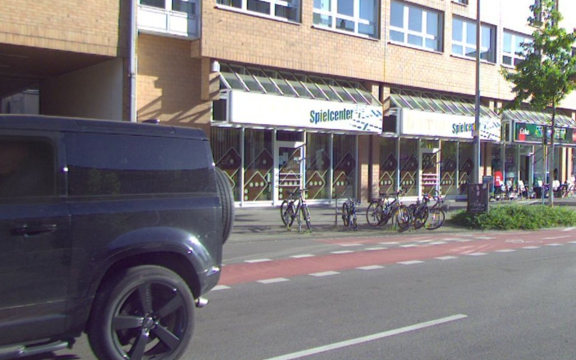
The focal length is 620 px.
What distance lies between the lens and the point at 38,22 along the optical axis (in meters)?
16.2

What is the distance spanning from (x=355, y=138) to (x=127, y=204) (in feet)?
65.3

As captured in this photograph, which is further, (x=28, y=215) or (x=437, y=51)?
(x=437, y=51)

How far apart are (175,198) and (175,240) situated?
354 mm

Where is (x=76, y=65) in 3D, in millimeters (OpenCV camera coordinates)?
(-6738, -3544, 20194)

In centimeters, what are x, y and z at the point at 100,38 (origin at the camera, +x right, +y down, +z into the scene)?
(-509, -371, 1710)

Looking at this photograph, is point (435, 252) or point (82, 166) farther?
point (435, 252)

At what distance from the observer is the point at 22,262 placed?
4166 mm

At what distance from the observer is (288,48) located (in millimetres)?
20886

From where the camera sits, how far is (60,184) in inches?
184

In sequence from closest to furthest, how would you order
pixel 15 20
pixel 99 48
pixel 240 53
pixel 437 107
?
pixel 15 20
pixel 99 48
pixel 240 53
pixel 437 107

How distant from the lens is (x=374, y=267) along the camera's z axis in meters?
9.89

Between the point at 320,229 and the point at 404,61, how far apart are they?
1089 centimetres

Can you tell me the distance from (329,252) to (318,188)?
440 inches

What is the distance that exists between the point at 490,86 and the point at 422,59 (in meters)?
4.80

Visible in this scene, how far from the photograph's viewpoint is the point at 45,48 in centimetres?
1724

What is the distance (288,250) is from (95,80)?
33.7 ft

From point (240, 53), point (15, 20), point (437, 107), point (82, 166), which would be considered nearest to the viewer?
point (82, 166)

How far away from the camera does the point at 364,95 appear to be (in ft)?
74.9

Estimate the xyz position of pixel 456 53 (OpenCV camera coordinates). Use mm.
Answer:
(7341, -5272, 26320)

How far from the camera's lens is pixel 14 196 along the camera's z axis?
13.9 feet

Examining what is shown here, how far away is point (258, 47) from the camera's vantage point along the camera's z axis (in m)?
20.2

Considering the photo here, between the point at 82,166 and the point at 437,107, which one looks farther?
the point at 437,107
